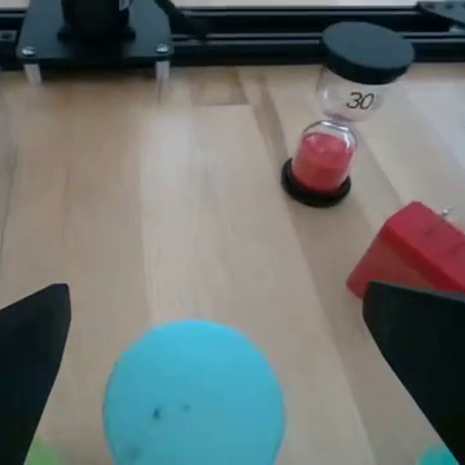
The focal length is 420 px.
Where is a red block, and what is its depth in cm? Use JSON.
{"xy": [424, 253], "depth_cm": 18.8}
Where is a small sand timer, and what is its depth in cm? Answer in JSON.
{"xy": [367, 52], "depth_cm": 20.7}
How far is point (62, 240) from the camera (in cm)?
24.9
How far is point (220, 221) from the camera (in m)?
0.264
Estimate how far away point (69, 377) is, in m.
0.200
